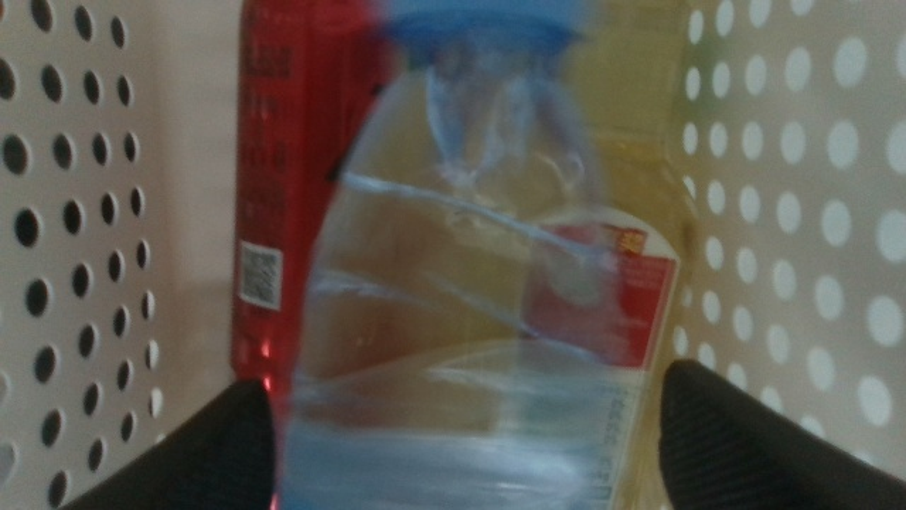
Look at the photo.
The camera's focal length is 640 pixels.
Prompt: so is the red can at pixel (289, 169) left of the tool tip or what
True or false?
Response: true

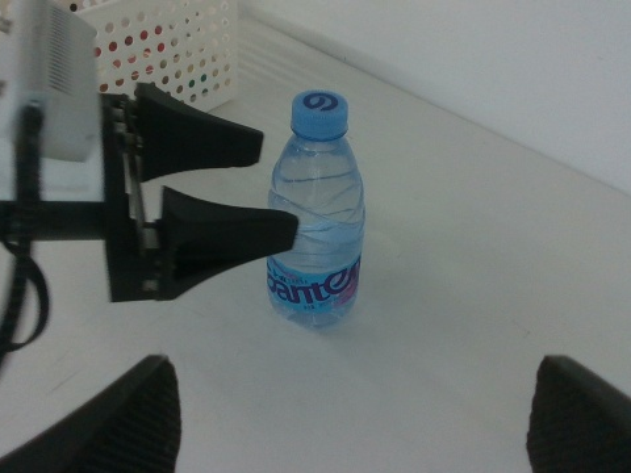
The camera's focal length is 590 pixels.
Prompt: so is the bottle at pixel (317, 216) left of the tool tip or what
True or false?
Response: true

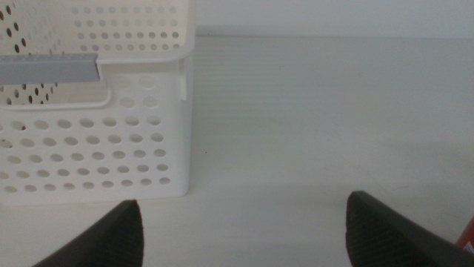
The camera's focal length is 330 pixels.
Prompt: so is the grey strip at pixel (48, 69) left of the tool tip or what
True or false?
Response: true

